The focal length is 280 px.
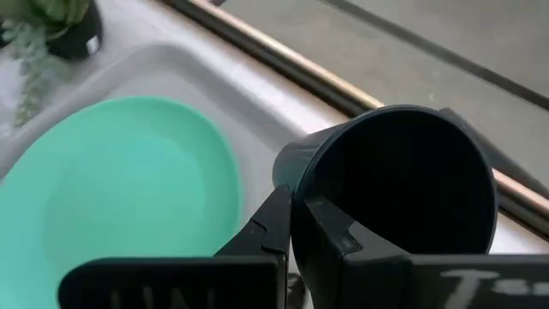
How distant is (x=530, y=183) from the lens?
0.906 feet

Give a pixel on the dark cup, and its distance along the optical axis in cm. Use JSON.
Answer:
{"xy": [403, 179], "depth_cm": 13.7}

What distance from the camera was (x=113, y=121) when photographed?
314mm

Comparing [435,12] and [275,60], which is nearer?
[275,60]

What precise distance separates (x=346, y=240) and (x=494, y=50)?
1862mm

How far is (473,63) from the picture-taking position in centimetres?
140.7

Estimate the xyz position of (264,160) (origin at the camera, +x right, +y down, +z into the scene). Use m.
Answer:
(-0.010, 0.007, 0.306)

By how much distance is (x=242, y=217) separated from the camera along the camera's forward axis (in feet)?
0.918

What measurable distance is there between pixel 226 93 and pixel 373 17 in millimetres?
1515

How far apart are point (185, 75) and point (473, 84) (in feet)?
4.951

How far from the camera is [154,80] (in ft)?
1.144

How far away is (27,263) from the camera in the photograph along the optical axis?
0.256 m

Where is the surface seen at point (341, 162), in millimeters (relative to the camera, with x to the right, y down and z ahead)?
(38, 5, 155)

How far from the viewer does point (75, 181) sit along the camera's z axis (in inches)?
11.59

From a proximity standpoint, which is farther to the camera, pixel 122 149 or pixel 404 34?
pixel 404 34

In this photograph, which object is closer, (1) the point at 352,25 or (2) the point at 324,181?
(2) the point at 324,181

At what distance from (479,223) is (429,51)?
1.614 meters

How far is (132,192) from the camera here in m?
0.291
